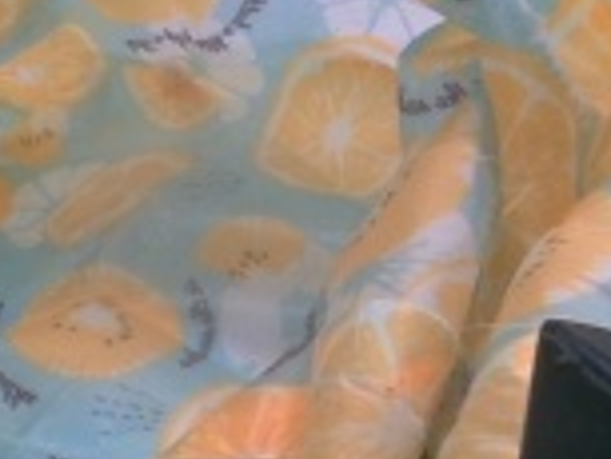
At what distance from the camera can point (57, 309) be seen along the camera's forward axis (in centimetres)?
21.0

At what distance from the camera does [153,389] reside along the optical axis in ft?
0.643

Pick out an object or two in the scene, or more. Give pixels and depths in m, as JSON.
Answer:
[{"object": "cloth bag", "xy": [81, 197], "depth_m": 0.223}]

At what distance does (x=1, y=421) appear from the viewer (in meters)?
0.187

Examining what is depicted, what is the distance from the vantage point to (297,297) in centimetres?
21.2

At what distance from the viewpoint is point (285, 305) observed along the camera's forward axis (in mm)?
211

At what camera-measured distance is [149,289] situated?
21.5 cm

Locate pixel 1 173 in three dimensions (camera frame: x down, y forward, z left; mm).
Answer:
(-15, 220, 79)

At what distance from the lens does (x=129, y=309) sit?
21.2 centimetres

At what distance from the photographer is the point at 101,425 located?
7.38 inches

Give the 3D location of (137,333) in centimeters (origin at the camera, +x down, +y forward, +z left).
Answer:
(2.5, 20.7, 4.1)
